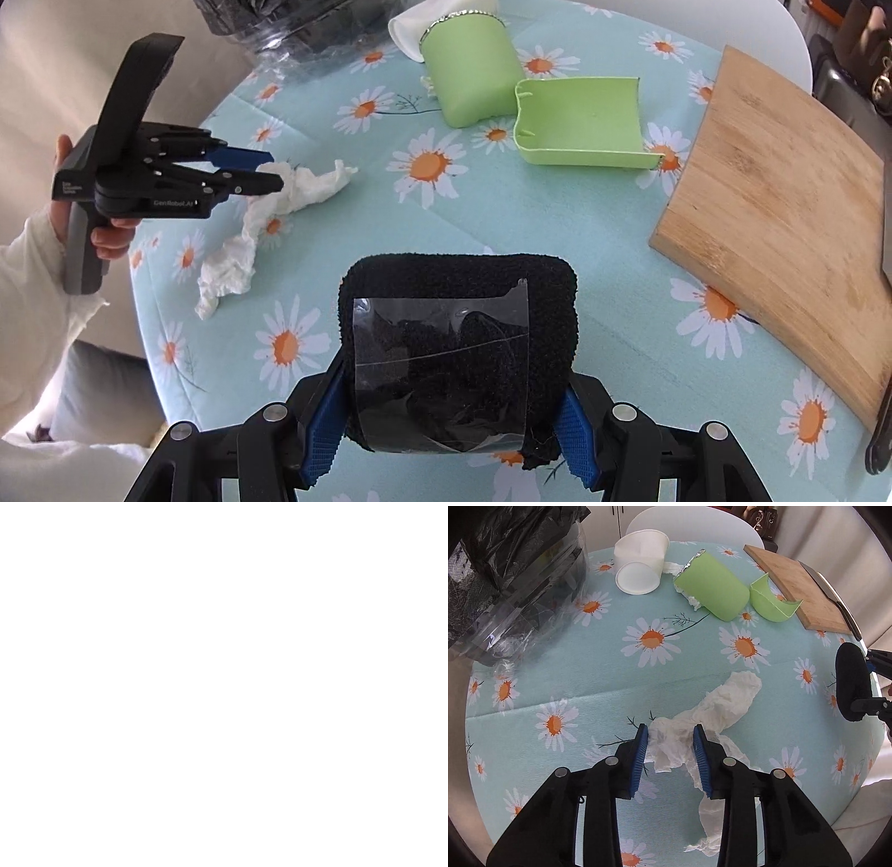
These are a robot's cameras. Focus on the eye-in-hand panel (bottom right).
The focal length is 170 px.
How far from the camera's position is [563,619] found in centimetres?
16.0

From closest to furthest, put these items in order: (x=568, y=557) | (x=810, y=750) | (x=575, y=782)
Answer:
(x=575, y=782), (x=568, y=557), (x=810, y=750)

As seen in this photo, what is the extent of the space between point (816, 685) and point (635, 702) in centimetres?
23.5

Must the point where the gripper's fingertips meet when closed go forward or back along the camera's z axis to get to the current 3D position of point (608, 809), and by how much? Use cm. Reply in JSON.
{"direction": "back", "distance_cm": 8.3}

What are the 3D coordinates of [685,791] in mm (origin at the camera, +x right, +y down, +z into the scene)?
(14, 90, 127)

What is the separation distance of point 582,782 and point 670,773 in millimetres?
83

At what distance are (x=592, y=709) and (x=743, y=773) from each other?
132 millimetres

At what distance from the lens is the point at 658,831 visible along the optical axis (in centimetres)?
11.2

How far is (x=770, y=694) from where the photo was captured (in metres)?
0.16

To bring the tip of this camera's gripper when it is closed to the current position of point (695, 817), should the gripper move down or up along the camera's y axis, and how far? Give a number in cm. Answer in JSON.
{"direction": "down", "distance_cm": 8.2}

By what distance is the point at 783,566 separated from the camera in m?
0.25

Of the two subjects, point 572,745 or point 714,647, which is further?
point 714,647

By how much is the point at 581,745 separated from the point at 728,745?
128 millimetres

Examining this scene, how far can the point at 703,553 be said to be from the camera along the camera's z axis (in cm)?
14.7

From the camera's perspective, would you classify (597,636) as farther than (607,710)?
Yes

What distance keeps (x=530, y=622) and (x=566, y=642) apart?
61 millimetres

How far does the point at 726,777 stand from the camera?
6.9 cm

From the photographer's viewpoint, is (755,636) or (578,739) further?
(755,636)

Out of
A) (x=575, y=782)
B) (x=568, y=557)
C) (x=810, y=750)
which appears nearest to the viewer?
(x=575, y=782)

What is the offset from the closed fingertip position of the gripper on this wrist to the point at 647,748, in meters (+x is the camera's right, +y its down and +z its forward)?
(-0.016, 0.010, -0.014)

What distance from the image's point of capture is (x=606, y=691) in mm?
152

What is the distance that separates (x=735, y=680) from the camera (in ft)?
0.48

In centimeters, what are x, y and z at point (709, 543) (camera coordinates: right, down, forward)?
(8.7, -31.6, 27.2)

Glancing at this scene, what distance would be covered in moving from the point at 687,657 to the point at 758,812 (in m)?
0.18

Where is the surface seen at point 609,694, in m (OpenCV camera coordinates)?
(-0.055, 0.007, 0.151)

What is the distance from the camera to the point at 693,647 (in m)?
0.17

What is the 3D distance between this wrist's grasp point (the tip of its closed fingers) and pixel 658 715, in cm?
2.2
